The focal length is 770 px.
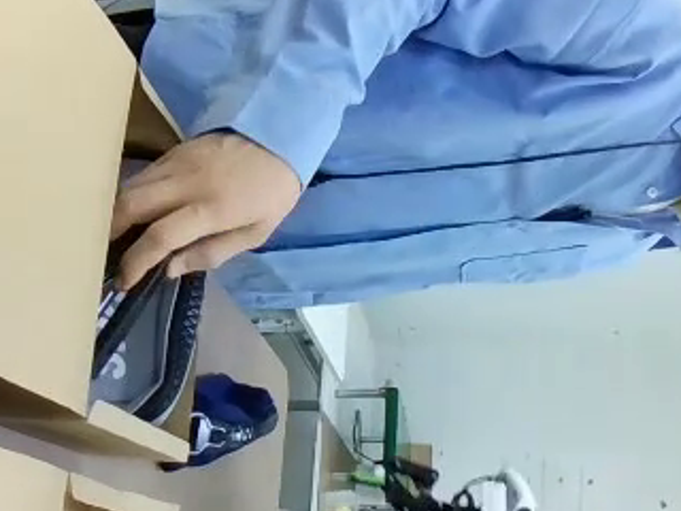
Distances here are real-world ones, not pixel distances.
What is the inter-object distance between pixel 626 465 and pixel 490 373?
0.901 meters

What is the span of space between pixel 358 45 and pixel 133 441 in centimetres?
32.3

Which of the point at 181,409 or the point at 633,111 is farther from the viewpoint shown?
the point at 633,111

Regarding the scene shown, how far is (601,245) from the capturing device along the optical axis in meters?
0.833

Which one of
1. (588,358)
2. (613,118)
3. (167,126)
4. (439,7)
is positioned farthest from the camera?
(588,358)

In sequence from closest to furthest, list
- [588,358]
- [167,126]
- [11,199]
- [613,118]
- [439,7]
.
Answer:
[11,199]
[167,126]
[439,7]
[613,118]
[588,358]

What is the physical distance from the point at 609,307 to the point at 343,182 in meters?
3.712

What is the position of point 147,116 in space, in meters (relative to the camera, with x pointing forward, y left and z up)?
(0.551, 0.139, 0.105)

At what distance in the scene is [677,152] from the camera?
2.507ft

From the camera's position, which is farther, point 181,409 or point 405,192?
point 405,192

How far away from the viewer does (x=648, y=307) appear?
161.92 inches

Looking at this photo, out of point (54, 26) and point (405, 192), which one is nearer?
point (54, 26)

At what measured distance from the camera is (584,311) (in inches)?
166.15

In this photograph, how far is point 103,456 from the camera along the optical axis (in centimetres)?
61.0

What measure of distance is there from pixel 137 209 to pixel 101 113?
6.7 cm

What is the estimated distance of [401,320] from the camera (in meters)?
4.398

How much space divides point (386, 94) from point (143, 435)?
0.422 metres

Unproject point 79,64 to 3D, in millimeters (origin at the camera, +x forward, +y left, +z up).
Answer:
(423, 147, 114)

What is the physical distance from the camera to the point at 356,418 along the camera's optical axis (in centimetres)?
240.2

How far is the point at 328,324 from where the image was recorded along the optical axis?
1799mm

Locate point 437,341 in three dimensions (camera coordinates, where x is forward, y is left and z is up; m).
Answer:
(4.301, -0.549, -0.474)

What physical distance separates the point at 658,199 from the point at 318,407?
1.518m

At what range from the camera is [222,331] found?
3.057ft
